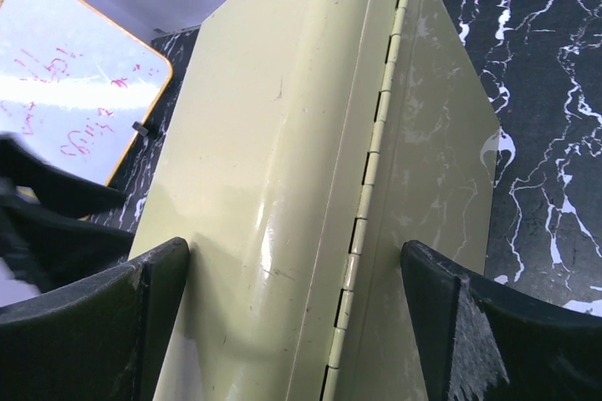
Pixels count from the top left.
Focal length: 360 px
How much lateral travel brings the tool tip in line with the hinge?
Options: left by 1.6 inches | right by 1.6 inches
right by 1.6 inches
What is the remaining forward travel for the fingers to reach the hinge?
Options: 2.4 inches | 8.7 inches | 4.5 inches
2.4 inches
